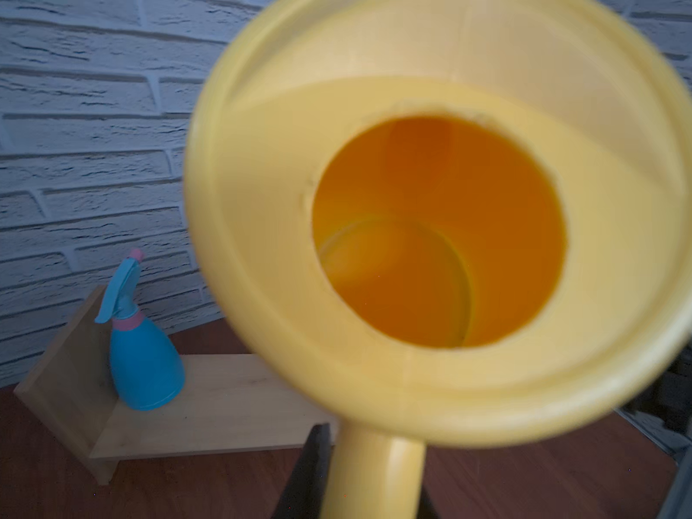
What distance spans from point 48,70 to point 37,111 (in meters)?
0.051

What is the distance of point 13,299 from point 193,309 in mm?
265

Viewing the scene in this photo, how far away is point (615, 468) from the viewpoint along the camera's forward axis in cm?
49.4

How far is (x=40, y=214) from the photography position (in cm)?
43.9

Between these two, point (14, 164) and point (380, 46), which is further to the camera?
point (14, 164)

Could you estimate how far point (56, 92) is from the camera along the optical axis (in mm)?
381

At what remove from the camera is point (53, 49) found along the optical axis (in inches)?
14.22

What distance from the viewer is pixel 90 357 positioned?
370mm

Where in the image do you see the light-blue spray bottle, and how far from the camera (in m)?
[143,359], 0.382 m

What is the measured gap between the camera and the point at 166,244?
0.554 m

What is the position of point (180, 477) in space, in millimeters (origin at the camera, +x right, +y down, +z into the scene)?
(-241, 297, 424)

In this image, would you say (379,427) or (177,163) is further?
(177,163)

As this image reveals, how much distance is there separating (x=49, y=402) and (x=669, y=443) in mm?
1010

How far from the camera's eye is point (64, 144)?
411 millimetres

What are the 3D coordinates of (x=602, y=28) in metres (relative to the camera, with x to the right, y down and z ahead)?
(0.048, -0.040, 0.054)

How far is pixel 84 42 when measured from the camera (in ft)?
1.213
